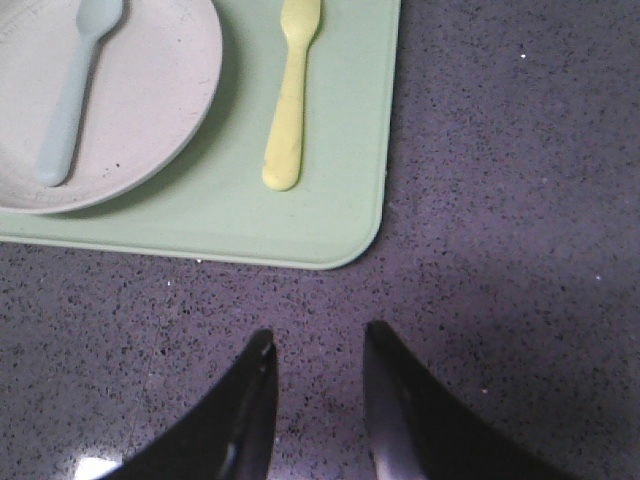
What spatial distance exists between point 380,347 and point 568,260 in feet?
0.68

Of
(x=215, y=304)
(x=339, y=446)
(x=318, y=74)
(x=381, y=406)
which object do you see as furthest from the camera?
(x=318, y=74)

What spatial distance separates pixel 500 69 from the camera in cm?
31.0

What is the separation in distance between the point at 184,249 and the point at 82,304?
67mm

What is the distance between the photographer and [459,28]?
0.32 metres

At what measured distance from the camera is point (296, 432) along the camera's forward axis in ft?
0.82

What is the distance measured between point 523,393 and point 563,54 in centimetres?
20.6

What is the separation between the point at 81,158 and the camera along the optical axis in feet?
1.01

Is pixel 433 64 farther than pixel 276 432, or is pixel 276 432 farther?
pixel 433 64

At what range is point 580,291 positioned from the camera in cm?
25.9

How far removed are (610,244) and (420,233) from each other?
9.9 cm

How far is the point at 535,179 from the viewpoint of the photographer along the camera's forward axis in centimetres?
28.2

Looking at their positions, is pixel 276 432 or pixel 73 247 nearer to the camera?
pixel 276 432

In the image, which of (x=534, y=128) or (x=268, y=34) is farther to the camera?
(x=268, y=34)

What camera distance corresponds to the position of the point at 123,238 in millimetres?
289

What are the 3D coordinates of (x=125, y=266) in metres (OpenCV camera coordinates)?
(-0.112, 0.022, 0.289)

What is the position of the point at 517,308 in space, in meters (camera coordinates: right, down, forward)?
(0.105, 0.042, 0.259)

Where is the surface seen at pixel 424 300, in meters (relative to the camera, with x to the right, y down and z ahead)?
(0.058, 0.039, 0.265)

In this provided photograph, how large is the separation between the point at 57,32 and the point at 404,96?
244 millimetres

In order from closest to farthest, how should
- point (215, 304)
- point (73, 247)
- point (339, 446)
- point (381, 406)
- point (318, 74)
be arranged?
point (381, 406) < point (339, 446) < point (215, 304) < point (73, 247) < point (318, 74)

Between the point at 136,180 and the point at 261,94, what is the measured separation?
0.10m

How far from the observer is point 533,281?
26.3 cm

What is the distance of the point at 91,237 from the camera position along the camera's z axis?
291 millimetres
